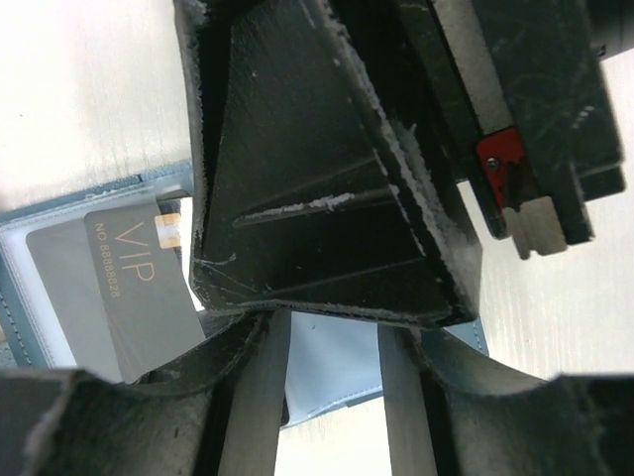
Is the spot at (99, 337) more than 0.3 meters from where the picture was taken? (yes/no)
No
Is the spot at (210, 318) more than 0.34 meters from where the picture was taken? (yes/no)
No
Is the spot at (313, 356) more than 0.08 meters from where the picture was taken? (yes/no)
Yes
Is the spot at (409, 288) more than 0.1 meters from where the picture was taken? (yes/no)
No
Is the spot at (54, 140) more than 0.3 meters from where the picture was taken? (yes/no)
No
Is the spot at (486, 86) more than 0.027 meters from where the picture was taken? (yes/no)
Yes
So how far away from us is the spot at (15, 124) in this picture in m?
0.142 meters
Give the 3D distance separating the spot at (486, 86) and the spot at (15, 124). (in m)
0.147 meters
